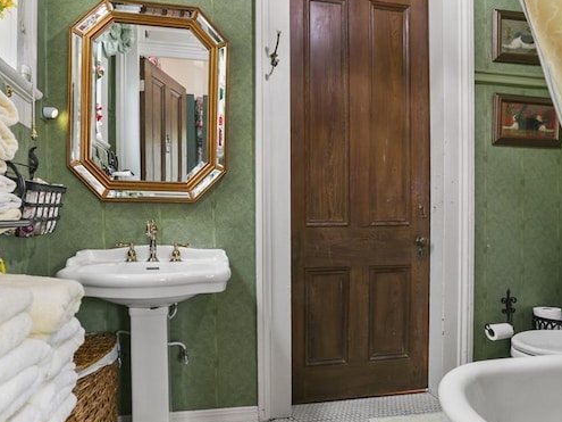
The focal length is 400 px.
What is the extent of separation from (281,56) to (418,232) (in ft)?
4.15

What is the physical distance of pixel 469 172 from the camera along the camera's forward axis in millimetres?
2287

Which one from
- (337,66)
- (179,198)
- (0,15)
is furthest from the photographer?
(337,66)

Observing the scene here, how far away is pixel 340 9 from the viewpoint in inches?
87.0

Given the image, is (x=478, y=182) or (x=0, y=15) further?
(x=478, y=182)

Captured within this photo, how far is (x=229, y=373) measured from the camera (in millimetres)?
1978

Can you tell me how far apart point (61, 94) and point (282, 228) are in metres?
1.23

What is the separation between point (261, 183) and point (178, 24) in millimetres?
866

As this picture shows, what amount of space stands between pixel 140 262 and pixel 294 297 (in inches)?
33.2

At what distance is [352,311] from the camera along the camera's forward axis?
2.28m

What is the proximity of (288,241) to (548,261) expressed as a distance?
1596 mm

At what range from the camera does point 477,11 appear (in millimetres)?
2309

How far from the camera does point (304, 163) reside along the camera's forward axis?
2.16m

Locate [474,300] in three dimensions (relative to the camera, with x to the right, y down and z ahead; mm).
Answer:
(1091, 507, 2360)

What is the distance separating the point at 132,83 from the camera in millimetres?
1826

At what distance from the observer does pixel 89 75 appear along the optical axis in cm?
177

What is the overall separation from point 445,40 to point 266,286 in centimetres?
170

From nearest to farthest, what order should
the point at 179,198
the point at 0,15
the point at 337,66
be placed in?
the point at 0,15
the point at 179,198
the point at 337,66

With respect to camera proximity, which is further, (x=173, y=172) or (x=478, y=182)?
(x=478, y=182)

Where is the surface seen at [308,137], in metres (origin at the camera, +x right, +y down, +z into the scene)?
(0.14, -0.40, 2.16)

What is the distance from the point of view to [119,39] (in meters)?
1.80

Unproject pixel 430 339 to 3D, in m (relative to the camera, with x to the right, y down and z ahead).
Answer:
(0.86, 0.74, 2.40)

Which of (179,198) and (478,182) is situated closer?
(179,198)
